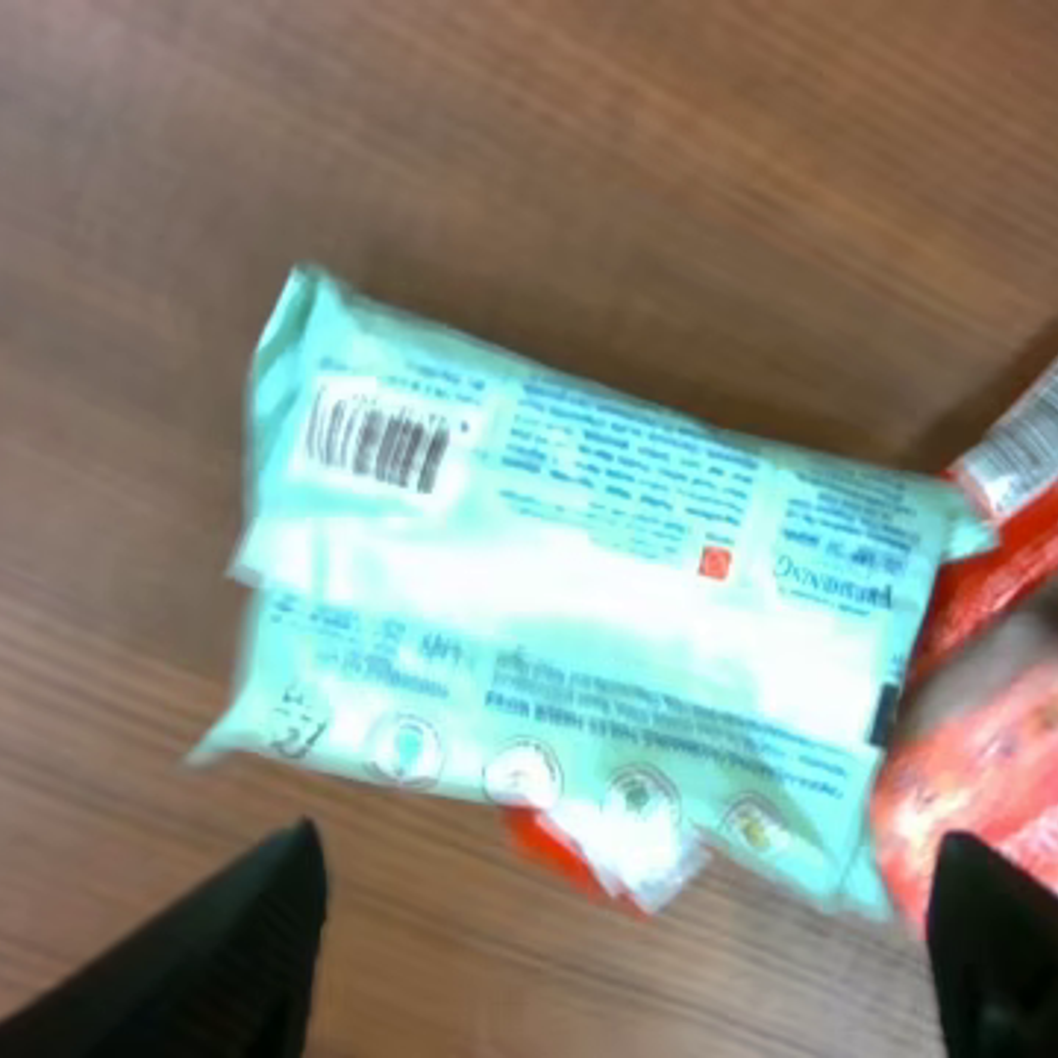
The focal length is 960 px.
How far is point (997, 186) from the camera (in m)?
0.169
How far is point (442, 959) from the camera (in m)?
0.212
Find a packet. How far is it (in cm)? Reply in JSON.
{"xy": [574, 589], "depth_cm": 15.2}
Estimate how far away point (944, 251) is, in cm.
17.2
